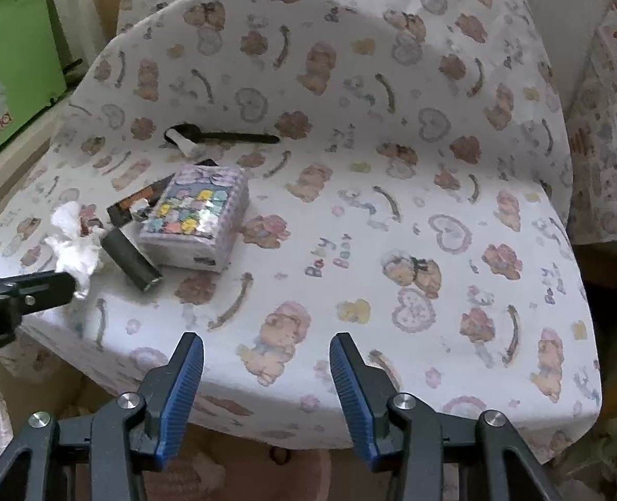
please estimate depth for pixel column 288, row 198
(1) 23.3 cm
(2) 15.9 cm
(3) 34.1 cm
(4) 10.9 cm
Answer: 1
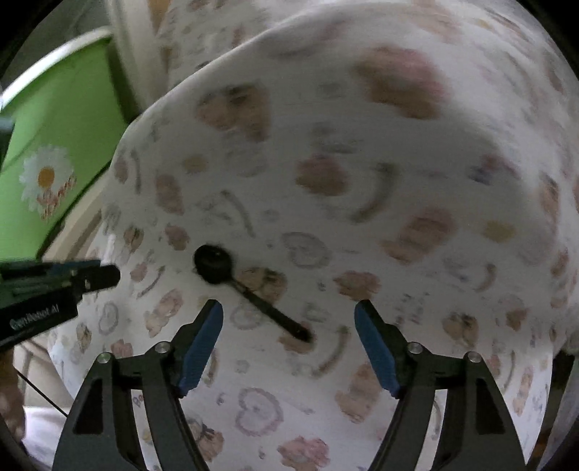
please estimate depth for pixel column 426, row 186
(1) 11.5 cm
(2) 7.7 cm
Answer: 2
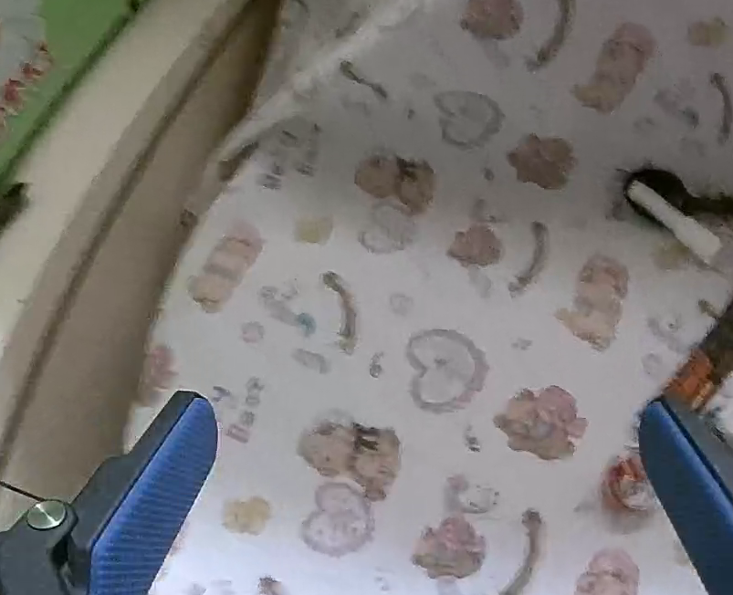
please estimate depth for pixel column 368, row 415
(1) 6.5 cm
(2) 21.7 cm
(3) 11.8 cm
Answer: 2
